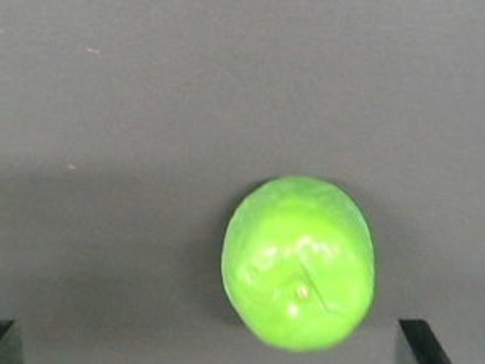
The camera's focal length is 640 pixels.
Grasp planning: width of the apple at [298, 263]?
Around 6.6 centimeters across.
Estimate depth: the apple at [298, 263].
I'd estimate 25.9 centimeters.
